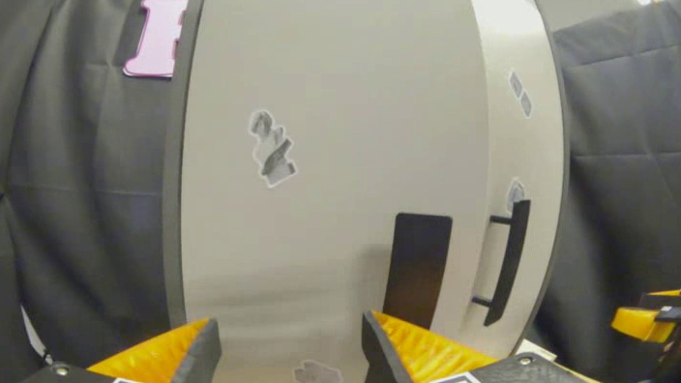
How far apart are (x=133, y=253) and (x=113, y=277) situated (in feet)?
0.332

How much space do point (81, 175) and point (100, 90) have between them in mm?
280

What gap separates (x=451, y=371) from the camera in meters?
0.090

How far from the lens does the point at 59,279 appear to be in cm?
53.5

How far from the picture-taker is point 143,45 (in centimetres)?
67.4

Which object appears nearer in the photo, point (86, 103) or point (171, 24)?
point (86, 103)

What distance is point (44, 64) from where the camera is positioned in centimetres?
51.0

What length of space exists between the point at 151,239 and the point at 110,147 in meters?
0.298

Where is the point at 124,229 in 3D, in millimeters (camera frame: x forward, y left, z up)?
(644, 542, -126)

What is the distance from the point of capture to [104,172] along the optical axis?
0.624 meters

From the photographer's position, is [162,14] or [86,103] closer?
[86,103]

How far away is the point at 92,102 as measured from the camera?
60.6 centimetres

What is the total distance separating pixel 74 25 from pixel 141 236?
2.615 ft

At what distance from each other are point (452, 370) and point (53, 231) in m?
0.889

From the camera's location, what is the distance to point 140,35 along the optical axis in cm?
67.3

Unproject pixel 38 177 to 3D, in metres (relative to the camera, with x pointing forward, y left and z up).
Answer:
(0.513, 0.773, 0.017)

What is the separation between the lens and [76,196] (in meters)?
0.578

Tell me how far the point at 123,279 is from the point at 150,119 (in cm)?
50.3

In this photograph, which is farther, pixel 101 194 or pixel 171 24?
pixel 171 24

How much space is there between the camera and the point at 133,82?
0.666 metres

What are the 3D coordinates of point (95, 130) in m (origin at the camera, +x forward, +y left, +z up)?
(0.611, 0.640, 0.173)
